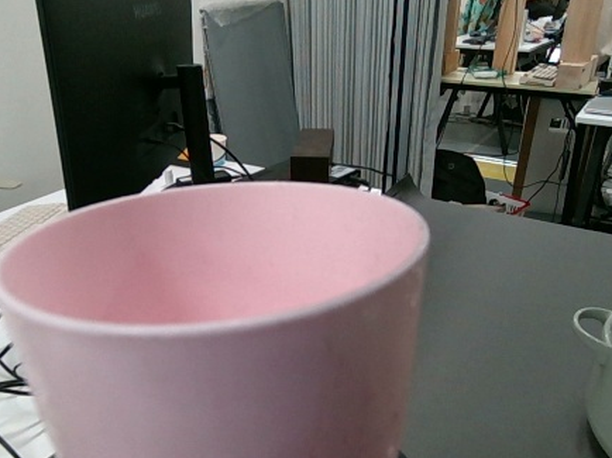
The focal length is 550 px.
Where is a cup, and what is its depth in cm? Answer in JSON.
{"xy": [231, 358], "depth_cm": 6.5}
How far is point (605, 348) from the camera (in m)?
0.540
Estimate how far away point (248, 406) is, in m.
0.068
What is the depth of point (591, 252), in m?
0.974
